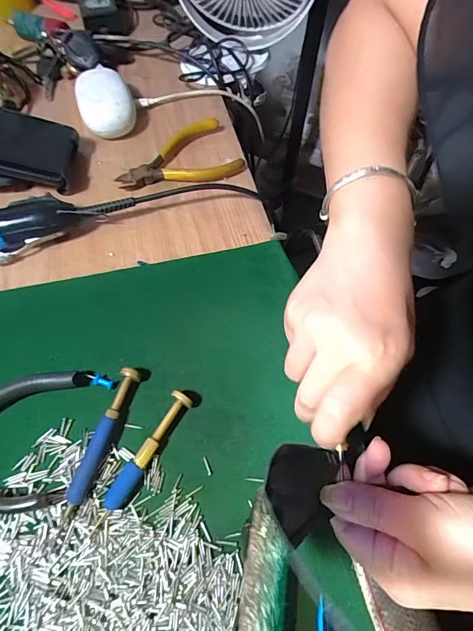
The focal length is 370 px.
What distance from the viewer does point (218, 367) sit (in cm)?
27.0

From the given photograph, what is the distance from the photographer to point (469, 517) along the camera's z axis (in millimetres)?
171

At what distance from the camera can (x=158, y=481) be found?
0.23m

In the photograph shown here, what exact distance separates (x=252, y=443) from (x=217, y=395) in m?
0.04

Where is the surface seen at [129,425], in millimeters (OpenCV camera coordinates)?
(-73, 75, 252)

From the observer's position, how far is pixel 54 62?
1.436ft

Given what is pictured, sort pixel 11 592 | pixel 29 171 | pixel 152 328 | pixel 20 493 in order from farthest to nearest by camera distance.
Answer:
pixel 29 171, pixel 152 328, pixel 20 493, pixel 11 592

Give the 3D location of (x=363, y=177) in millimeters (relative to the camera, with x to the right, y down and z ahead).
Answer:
(76, -83, 223)

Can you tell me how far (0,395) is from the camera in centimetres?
24.8

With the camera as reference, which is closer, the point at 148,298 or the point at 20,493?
the point at 20,493

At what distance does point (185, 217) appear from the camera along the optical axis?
1.125 ft

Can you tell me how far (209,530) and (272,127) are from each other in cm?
148.7

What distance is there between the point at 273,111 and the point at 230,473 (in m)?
1.41

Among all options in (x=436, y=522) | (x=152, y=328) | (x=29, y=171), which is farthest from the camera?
(x=29, y=171)

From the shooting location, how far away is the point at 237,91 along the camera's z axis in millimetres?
462

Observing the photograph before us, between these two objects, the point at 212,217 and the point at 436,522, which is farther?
the point at 212,217

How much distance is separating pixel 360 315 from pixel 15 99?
45.3 cm

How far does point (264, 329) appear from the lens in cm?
28.5

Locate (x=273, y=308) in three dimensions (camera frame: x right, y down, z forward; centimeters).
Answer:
(2.9, -0.6, 29.3)

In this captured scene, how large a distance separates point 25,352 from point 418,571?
0.28 m

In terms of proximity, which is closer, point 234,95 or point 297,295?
point 297,295

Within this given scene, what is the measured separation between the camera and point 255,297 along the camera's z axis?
0.30 m

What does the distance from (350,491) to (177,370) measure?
136mm
